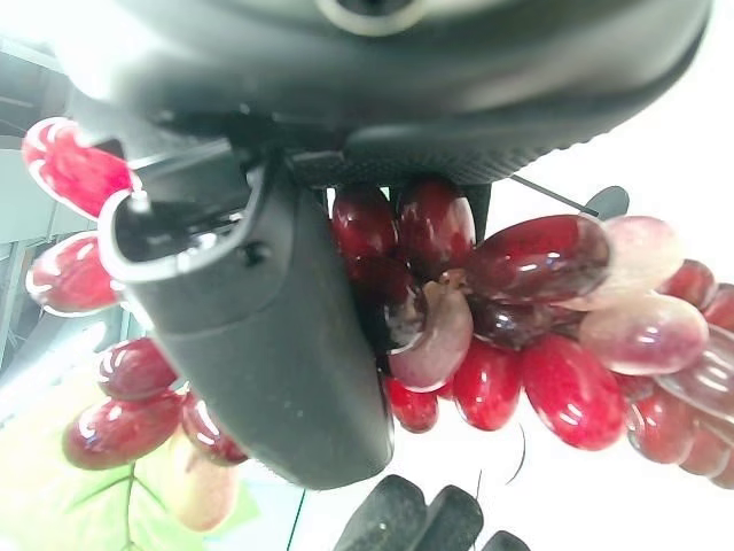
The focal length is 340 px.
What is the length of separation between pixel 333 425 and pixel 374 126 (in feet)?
0.19

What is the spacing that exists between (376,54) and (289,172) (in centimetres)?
2.3

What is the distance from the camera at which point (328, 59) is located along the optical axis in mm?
41

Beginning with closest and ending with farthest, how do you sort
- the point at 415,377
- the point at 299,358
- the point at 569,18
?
the point at 569,18
the point at 299,358
the point at 415,377

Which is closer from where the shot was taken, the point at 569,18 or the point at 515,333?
the point at 569,18

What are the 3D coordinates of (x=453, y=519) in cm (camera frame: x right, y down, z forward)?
(3.2, 8.9, 13.0)

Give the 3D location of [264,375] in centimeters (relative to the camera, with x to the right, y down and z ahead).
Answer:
(-1.8, 1.6, 6.1)

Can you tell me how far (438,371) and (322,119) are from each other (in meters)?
0.06

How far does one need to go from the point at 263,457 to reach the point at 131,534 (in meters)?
0.08

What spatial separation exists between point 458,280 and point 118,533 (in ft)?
0.45

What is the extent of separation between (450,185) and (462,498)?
0.417ft

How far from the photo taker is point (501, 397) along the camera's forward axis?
9.2 centimetres

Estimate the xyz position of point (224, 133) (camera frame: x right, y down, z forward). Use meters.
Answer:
(-0.020, -0.021, 0.048)

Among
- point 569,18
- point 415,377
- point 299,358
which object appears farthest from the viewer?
point 415,377

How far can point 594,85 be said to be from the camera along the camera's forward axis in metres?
0.05

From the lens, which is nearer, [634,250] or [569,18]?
[569,18]

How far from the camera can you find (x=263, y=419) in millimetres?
67

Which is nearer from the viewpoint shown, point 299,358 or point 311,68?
point 311,68

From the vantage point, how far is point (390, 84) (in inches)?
1.71

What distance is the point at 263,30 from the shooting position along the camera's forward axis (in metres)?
0.04

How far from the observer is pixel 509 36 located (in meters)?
0.04

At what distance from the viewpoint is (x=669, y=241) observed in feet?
0.25

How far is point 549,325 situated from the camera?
8.8 cm
